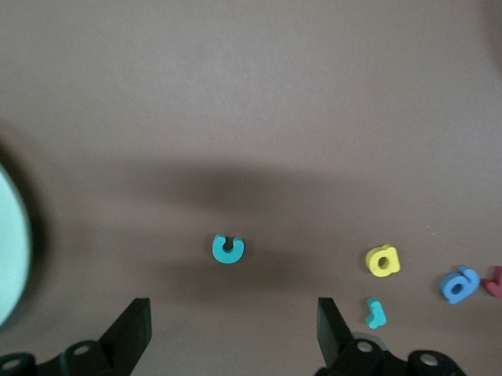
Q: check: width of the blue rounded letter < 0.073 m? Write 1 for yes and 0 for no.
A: 1
